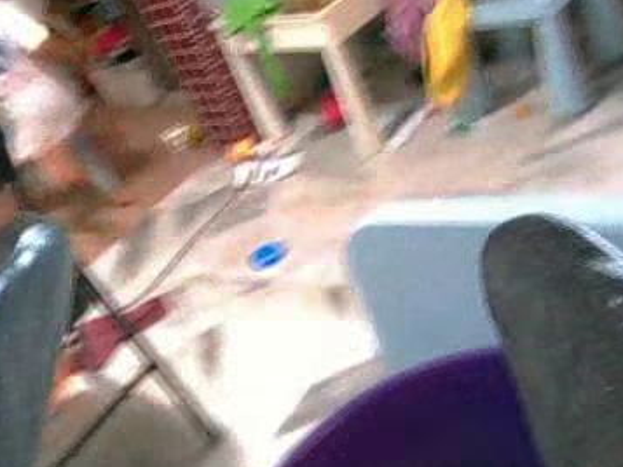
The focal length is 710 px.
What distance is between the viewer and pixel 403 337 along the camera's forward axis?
492mm

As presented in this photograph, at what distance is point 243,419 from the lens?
1256 mm

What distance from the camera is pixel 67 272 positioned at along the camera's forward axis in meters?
0.098

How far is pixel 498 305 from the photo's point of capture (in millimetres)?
102

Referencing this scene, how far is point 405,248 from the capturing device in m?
0.456

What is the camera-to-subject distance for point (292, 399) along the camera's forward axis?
4.094 ft

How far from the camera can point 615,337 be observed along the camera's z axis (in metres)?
0.075

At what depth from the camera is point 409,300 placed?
18.66 inches

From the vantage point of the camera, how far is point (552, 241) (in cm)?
9.3
